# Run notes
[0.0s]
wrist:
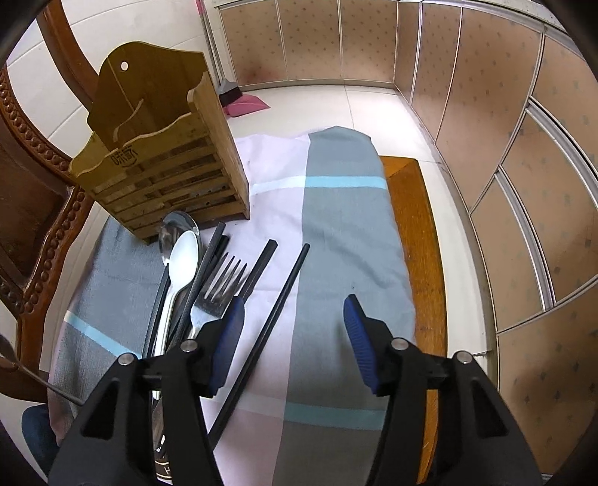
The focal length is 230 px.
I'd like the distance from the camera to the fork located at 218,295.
About 189 mm
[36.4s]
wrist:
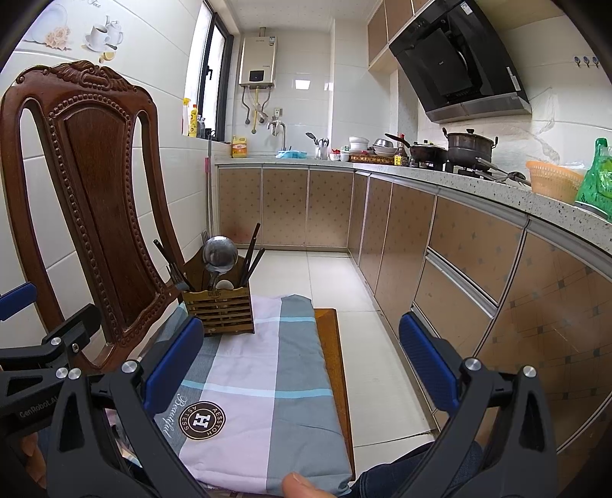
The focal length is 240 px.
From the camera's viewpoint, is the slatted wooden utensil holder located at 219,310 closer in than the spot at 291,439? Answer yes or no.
No
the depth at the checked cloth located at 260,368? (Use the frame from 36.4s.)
About 413 mm
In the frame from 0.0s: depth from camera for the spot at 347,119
About 1097 mm
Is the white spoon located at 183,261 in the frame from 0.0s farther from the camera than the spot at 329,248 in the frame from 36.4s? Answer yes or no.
No
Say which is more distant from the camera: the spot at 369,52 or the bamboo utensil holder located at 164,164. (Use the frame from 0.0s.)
The spot at 369,52
